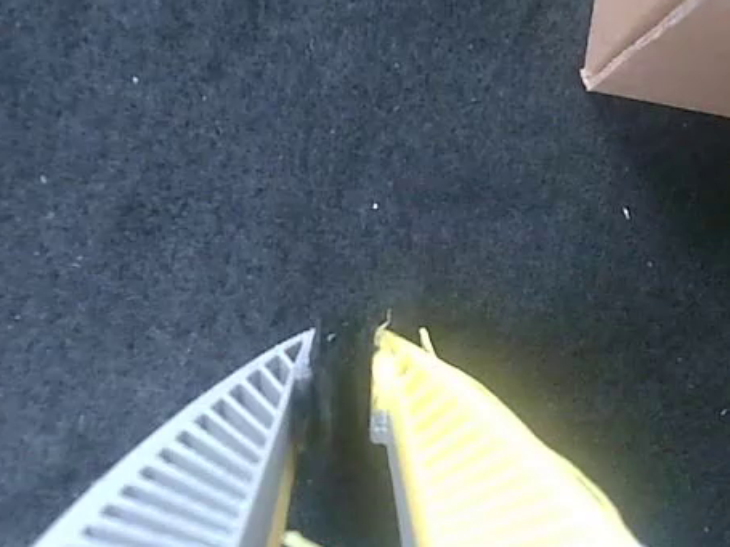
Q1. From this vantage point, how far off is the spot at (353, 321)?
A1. 136 millimeters

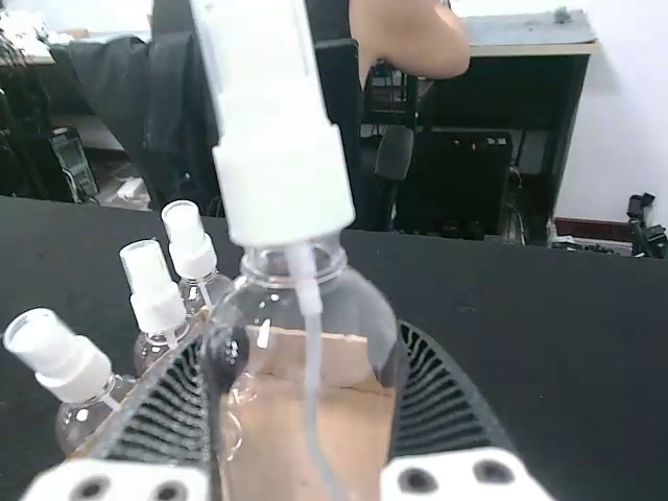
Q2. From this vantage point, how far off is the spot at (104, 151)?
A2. 2111 millimeters

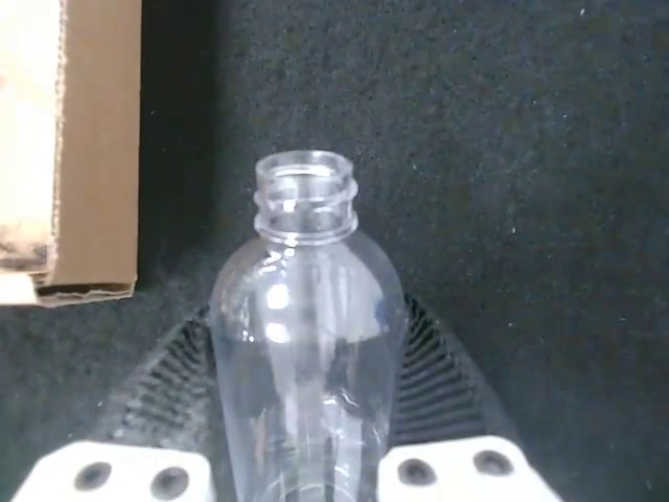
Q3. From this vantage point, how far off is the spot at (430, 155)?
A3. 156 millimeters

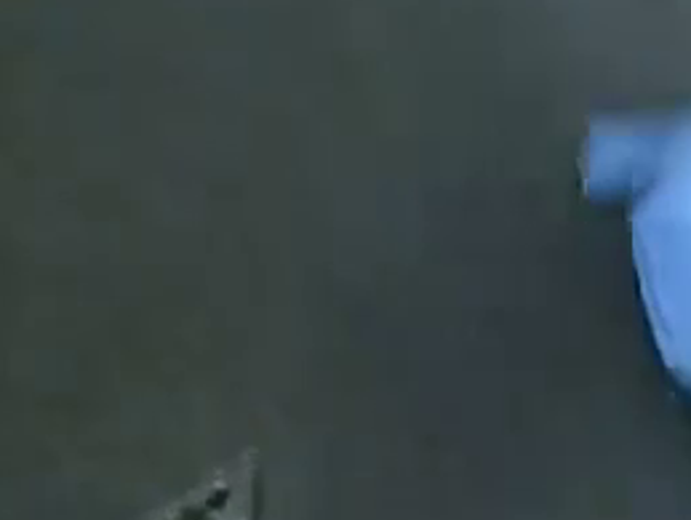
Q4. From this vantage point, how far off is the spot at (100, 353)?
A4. 280 millimeters

